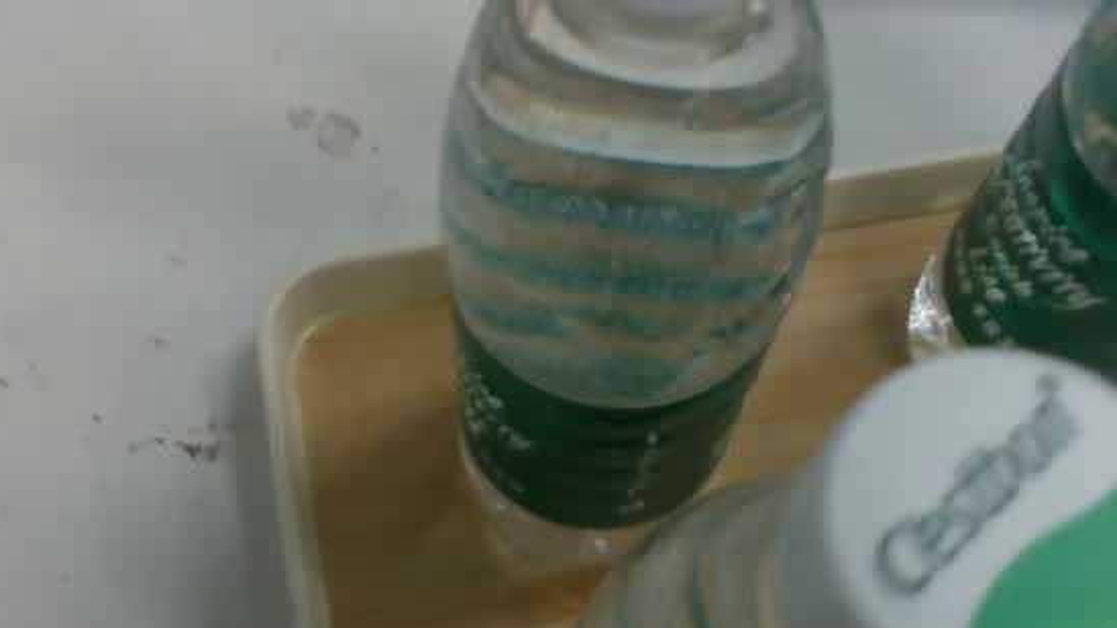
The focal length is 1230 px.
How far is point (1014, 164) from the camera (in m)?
0.244
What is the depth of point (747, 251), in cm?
18.0
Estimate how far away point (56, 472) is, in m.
0.300
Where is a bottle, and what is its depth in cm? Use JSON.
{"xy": [636, 147], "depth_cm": 16.2}
